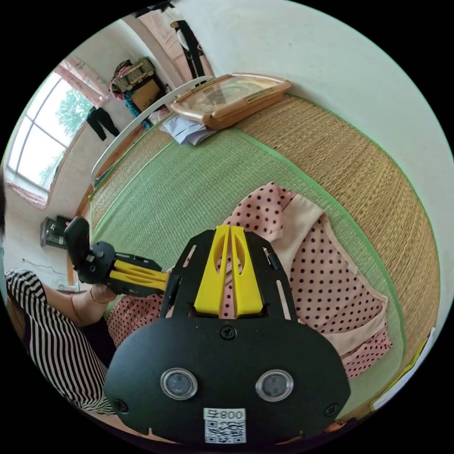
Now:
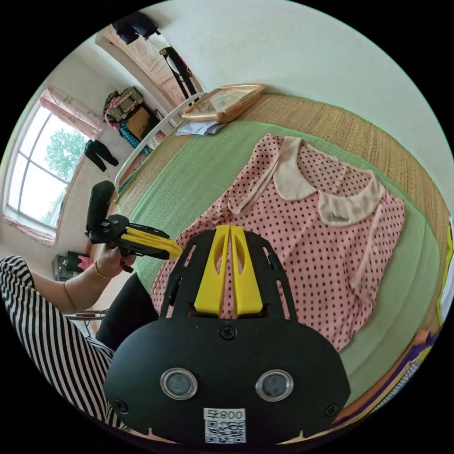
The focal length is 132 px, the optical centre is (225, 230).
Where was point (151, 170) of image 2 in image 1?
[123, 172]
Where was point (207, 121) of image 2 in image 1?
[194, 121]
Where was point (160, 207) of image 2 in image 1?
[117, 235]
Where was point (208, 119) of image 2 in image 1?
[195, 120]
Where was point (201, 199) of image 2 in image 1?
[150, 254]
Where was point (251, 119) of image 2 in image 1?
[253, 134]
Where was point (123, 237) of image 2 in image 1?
moved
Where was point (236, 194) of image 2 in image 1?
hidden
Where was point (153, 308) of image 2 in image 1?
[109, 335]
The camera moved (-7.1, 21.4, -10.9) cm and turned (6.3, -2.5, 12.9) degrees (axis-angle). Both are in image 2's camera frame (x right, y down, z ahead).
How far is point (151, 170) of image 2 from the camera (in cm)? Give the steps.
Match in image 1: (123, 172)
Lens distortion: too large to triangulate
Depth by eye ≈ 58.1 cm
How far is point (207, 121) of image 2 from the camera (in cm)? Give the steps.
Match in image 1: (194, 121)
Lens distortion: too large to triangulate
Depth by eye ≈ 46.5 cm
